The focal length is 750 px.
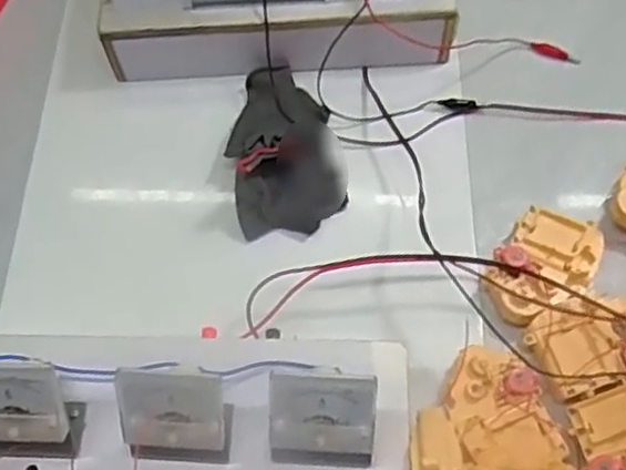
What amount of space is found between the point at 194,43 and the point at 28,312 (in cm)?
28.9

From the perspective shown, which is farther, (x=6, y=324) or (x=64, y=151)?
(x=64, y=151)

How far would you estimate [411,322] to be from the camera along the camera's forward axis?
61.2 cm

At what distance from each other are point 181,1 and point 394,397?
1.298ft

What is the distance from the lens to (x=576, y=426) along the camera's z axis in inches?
21.50

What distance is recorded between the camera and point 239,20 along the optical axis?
0.661 m

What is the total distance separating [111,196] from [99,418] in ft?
0.758

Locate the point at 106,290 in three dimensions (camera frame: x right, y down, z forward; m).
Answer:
(-0.177, 0.048, 0.634)

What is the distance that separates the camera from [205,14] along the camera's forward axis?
2.173 feet

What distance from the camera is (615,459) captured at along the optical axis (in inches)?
20.24

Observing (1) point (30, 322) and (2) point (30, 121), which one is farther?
(2) point (30, 121)

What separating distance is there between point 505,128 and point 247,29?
24.8cm

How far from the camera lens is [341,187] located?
0.656 metres

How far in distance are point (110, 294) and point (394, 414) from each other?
271 mm

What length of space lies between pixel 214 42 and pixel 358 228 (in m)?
0.224

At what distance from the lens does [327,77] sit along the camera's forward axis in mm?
709

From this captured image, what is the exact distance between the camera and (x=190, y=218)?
66.0cm

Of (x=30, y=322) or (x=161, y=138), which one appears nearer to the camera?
(x=30, y=322)

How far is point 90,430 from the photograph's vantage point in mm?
504

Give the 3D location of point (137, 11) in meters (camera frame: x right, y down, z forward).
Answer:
(-0.158, -0.201, 0.667)

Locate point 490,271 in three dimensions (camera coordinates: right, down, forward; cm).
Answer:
(14.0, 2.8, 59.6)
